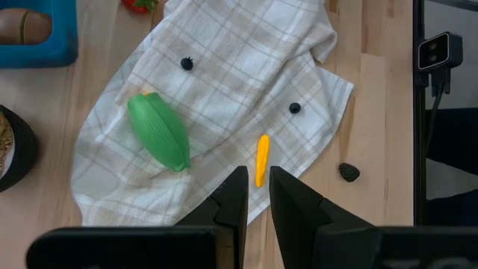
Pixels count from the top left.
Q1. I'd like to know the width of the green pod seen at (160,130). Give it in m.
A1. 0.045 m

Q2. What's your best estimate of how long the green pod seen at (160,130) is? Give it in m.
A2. 0.092 m

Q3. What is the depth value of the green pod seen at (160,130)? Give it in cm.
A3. 24.1 cm

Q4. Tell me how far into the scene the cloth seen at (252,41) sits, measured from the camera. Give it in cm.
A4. 32.1 cm

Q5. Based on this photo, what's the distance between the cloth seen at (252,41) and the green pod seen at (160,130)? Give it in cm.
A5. 17.3 cm

